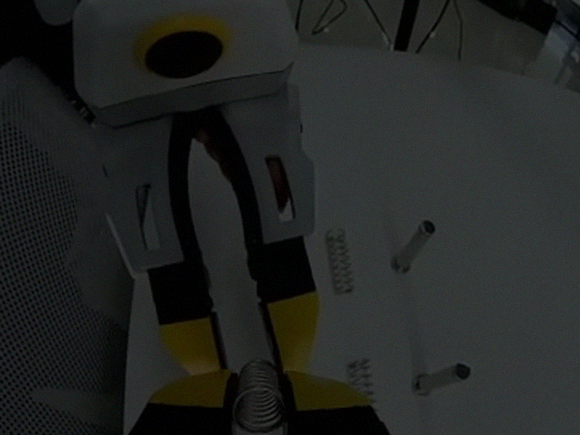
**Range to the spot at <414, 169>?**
36.2cm.

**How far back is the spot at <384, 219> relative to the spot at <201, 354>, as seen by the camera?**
18.8cm.

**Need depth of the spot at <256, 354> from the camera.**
22.5cm.

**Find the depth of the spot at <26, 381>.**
14.9cm.

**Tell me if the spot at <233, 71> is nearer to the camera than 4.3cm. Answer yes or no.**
No.

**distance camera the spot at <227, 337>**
23.1cm.

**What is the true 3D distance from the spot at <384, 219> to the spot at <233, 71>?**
24.5cm.

